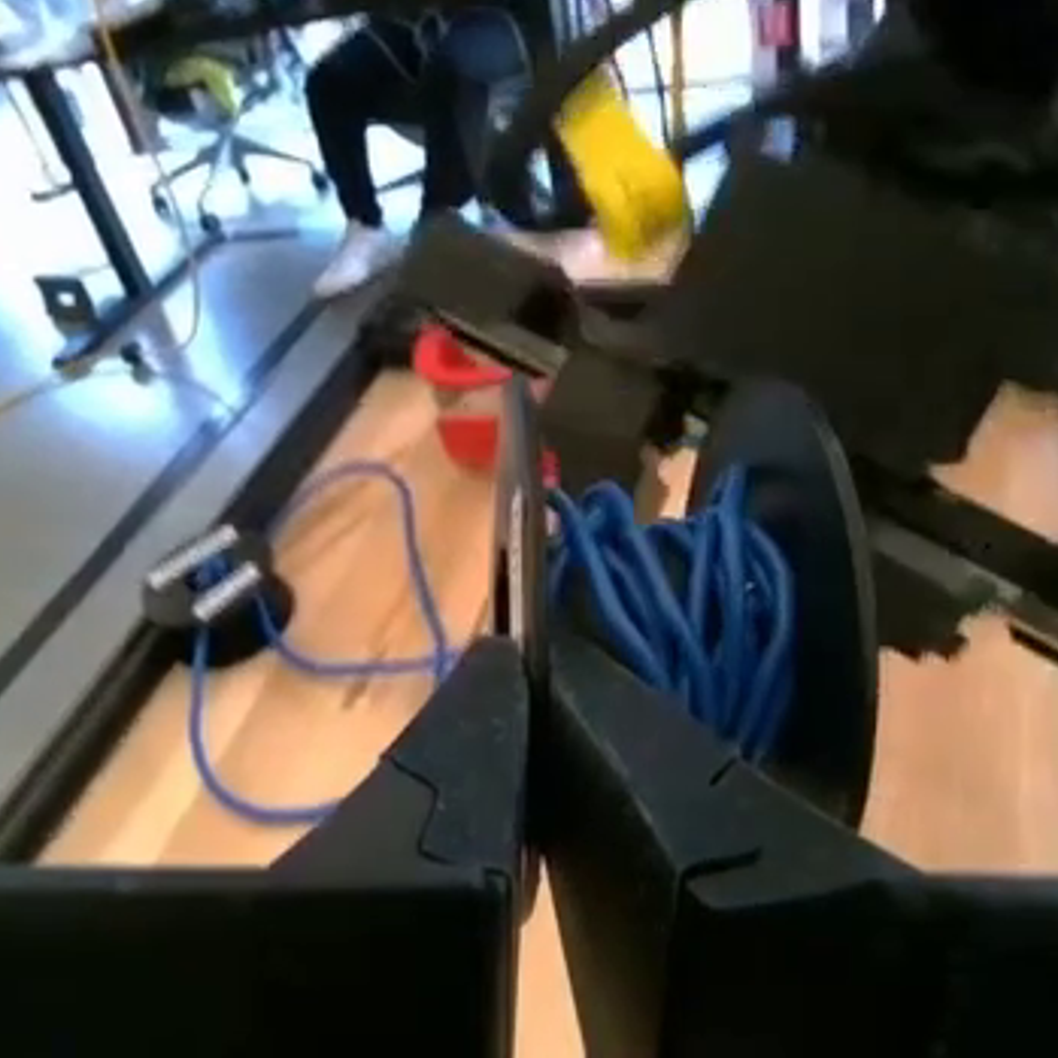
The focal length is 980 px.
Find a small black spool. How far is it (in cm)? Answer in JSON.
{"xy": [189, 607], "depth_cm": 47.1}
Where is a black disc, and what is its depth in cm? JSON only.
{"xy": [768, 435], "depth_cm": 14.0}
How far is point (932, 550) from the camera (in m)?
0.188
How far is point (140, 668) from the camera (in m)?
0.474
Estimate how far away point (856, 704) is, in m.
0.115
